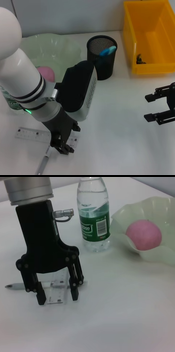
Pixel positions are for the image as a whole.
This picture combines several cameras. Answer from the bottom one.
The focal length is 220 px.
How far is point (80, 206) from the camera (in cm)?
40.9
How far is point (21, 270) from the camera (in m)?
0.306
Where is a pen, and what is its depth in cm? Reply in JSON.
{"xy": [19, 285], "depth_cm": 40.1}
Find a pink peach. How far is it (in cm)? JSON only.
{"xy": [143, 234], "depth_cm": 39.9}
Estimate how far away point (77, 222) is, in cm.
58.2
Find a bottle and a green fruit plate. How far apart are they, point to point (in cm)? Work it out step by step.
Bottle: at (94, 217), depth: about 41.0 cm
Green fruit plate: at (172, 255), depth: about 35.1 cm
Difference in the image plane: about 14.1 cm
Depth difference = 41.0 - 35.1 = 5.9 cm
Total distance = sqrt(difference in the image plane^2 + depth difference^2) = sqrt(14.1^2 + 5.9^2) = 15.3 cm
